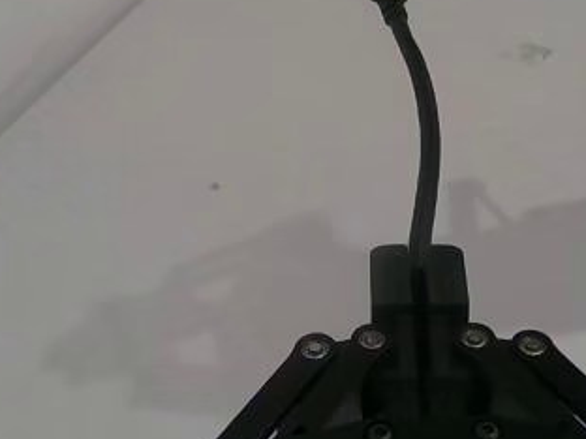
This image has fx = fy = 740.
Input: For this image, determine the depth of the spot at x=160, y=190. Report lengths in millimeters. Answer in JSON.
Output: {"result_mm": 439}
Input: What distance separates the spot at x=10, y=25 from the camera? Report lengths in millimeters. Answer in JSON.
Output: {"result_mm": 530}
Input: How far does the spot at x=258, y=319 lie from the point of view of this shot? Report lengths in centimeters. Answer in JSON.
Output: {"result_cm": 34.6}
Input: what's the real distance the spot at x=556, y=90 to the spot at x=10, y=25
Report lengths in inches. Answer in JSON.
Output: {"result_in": 14.6}
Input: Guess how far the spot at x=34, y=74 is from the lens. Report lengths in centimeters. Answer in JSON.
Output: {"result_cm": 55.2}
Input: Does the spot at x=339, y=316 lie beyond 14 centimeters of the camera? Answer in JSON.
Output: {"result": true}
